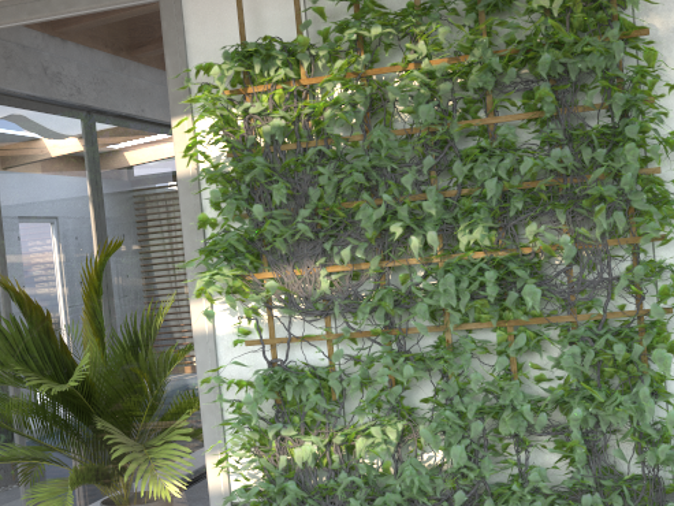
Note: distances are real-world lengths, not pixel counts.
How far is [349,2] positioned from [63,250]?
1.41 meters

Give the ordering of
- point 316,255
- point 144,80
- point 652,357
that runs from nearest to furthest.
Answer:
1. point 652,357
2. point 316,255
3. point 144,80

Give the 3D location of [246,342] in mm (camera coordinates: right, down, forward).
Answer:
(-310, 307, 4141)

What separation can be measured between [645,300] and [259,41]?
1.57 m

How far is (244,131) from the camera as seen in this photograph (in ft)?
13.5

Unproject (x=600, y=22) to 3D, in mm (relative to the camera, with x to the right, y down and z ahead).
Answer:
(804, -703, 3825)

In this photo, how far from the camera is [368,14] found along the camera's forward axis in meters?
4.06

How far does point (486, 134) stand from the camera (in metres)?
3.95

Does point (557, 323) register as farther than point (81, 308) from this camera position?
No

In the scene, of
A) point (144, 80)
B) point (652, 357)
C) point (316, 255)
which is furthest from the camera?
point (144, 80)

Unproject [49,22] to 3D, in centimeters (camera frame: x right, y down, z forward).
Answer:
(-106, -85, 447)

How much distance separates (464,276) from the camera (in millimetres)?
3856

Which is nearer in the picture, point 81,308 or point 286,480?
point 286,480

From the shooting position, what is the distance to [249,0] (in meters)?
4.26

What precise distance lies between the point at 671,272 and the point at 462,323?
0.67 m

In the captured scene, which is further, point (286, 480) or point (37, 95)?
point (37, 95)

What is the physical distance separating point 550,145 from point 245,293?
1.12 meters

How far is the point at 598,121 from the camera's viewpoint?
381 centimetres

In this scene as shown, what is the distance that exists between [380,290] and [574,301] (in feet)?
1.99

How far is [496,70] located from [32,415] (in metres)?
2.15

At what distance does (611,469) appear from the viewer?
3.96 meters

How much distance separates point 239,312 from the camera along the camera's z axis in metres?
4.29

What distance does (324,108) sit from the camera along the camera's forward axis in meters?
4.05
